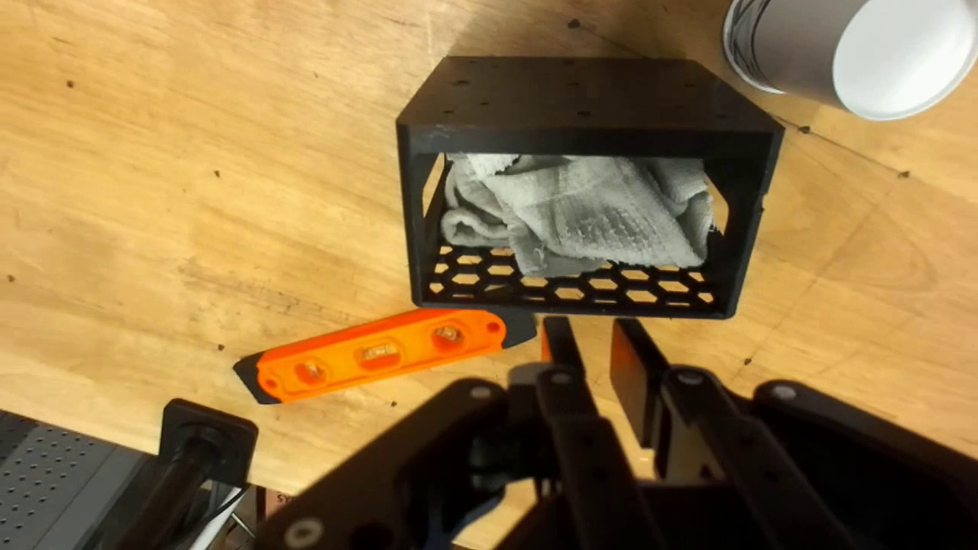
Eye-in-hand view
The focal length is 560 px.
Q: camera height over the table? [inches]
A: Roughly 12.9 inches
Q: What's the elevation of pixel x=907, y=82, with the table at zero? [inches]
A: Roughly 4.2 inches
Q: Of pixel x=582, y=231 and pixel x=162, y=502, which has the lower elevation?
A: Pixel x=162, y=502
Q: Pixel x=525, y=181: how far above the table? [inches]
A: Roughly 4.3 inches
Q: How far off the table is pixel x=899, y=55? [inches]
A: Roughly 4.3 inches
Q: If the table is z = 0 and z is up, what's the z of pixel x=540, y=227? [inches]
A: Roughly 4.6 inches
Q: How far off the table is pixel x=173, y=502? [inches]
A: Roughly 2.6 inches
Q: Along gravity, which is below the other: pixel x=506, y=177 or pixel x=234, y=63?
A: Pixel x=234, y=63
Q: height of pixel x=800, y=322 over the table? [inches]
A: Roughly 0.0 inches
